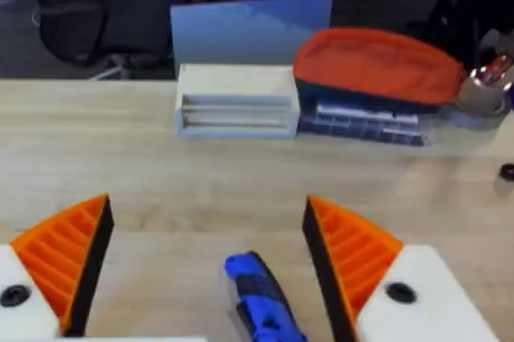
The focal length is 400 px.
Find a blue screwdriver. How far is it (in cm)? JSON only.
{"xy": [271, 328], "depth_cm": 40.1}
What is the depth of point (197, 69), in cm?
64.7
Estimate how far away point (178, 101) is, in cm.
59.8
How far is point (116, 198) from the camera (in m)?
0.552
